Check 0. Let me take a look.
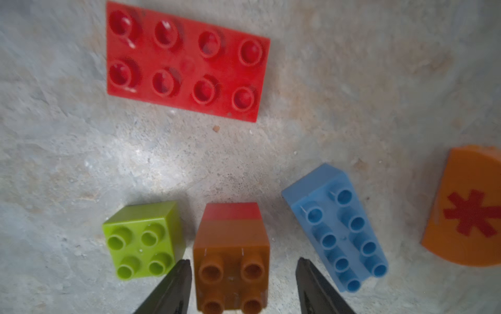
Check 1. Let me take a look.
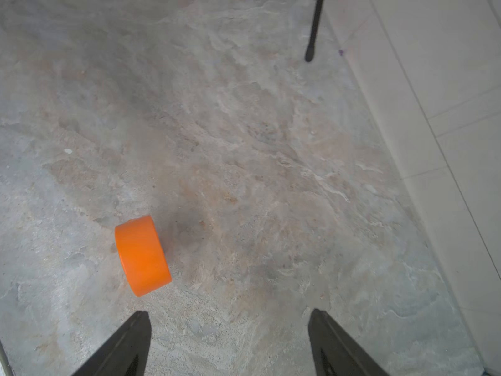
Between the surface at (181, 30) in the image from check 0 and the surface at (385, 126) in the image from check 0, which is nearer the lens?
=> surface at (181, 30) in the image from check 0
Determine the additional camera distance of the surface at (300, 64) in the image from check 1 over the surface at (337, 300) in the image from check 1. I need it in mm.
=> 93
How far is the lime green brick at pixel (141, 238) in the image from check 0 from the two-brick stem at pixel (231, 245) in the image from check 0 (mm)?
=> 50
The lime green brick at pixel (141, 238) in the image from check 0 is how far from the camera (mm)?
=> 88
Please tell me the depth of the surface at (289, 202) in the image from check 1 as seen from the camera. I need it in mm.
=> 391
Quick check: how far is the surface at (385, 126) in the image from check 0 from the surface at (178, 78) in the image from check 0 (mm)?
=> 115
